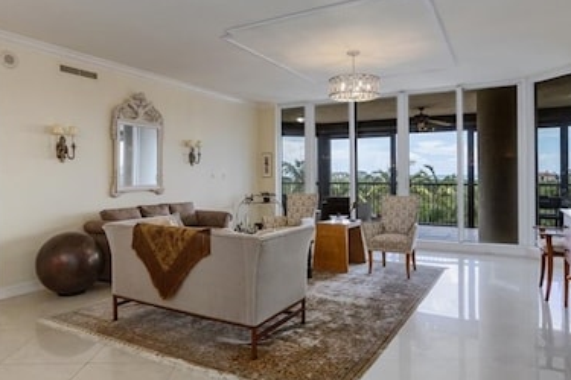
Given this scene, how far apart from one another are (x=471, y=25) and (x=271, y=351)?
3689 millimetres

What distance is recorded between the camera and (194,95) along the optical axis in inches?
275

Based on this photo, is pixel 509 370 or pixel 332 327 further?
pixel 332 327

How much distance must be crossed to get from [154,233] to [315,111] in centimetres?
563

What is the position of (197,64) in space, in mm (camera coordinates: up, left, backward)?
(1707, 1203, -5512)

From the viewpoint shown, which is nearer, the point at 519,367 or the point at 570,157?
the point at 519,367

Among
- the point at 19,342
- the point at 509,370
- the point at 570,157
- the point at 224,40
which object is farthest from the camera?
the point at 570,157

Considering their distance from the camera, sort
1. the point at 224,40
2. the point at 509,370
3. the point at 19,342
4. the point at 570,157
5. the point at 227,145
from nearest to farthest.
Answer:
the point at 509,370, the point at 19,342, the point at 224,40, the point at 570,157, the point at 227,145

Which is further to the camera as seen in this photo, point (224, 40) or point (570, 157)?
point (570, 157)

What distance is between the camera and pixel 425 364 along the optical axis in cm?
276

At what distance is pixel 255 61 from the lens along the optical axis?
17.6ft

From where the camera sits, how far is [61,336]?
328cm

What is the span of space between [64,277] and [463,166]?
618 centimetres

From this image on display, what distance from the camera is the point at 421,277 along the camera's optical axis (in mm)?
5025

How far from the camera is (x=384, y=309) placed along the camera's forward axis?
3849 millimetres

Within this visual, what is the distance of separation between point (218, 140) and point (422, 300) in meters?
4.83

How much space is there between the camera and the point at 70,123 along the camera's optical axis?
5028 mm

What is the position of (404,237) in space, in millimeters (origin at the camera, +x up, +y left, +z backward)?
(-626, -1538, -5172)

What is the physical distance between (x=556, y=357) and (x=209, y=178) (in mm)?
5813

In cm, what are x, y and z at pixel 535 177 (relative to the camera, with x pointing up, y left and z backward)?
(20, -395, -633)

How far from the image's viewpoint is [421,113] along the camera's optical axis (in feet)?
24.4

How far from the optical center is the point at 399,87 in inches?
273

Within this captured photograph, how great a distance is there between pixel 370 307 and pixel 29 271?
150 inches
